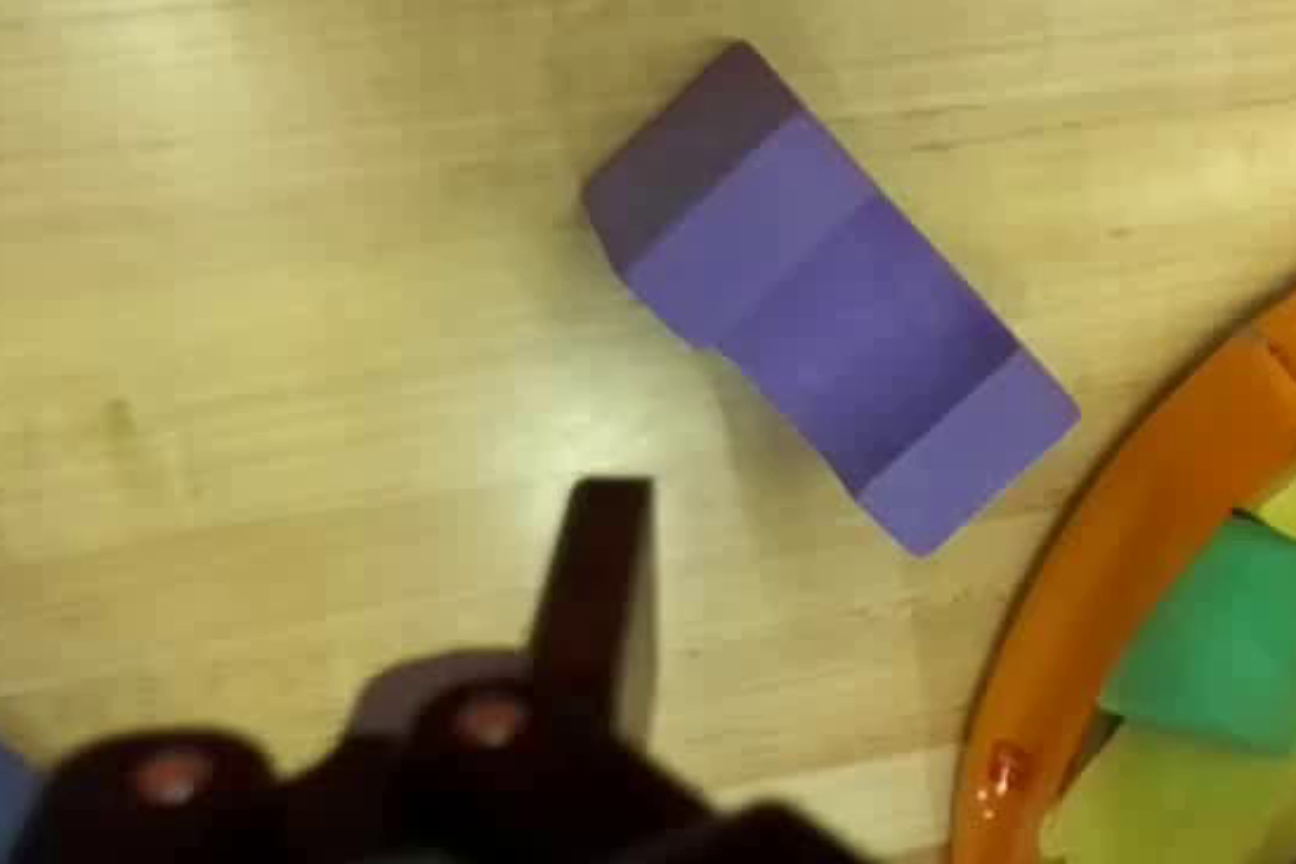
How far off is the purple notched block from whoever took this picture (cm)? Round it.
28
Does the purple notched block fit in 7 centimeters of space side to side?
yes
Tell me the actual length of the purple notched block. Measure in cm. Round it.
9
